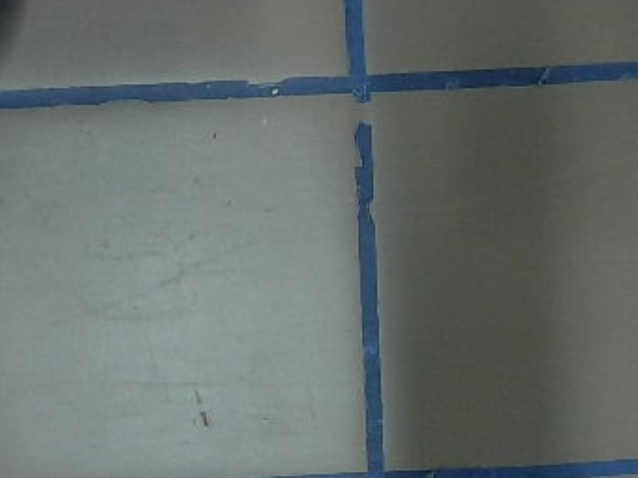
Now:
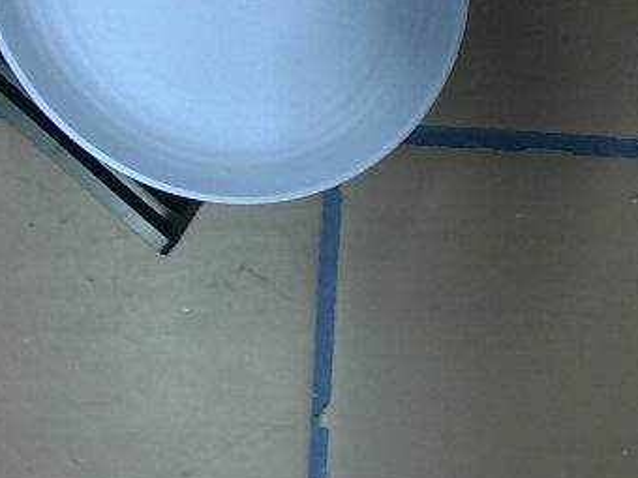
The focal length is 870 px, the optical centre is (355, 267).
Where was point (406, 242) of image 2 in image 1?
[13, 195]
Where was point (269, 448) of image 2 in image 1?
out of view
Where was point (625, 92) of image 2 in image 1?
[184, 41]
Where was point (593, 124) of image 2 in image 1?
[161, 72]
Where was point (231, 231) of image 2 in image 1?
out of view
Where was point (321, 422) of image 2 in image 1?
out of view
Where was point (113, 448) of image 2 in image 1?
out of view
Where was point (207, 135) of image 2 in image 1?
out of view
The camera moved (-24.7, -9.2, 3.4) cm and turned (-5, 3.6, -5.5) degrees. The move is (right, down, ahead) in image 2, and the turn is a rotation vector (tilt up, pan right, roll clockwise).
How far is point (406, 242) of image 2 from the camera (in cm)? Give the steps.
Same point in image 1: (13, 195)
Lens distortion: small
Without the rotation = (13, 195) rotated by (5, -3.6, 5.5) degrees = (-44, 78)
Shift in x = -44 − 406 = -450 px
Pixels from centre = -44 − 355 = -399 px
Depth = (focal length × move right − pixels from centre × move ahead) / shift = (870 × (-24.7) − (-399) × 3.4) / (-450) = (-21489 − (-1356.6)) / (-450) = -20132.4 / (-450) = 44.7 cm
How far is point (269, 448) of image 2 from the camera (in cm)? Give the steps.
Same point in image 1: out of view, so can't triangulate
Depth ≈ 47.3 cm
